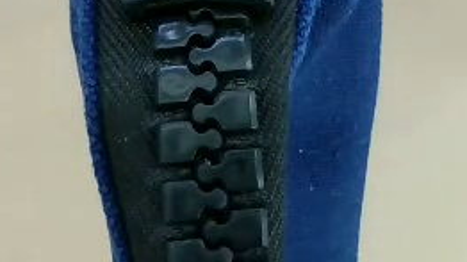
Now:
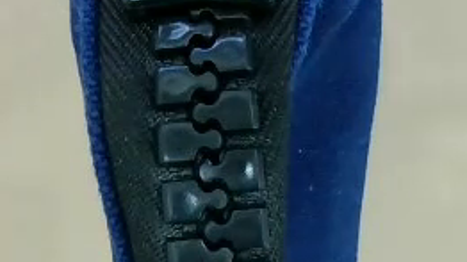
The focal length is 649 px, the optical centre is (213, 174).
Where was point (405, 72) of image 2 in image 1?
hidden
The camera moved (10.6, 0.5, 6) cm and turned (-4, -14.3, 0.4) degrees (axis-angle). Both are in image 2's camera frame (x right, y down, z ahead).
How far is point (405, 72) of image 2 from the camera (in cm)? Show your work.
Match in image 1: hidden, so can't triangulate
Depth by eye ≈ 36.9 cm
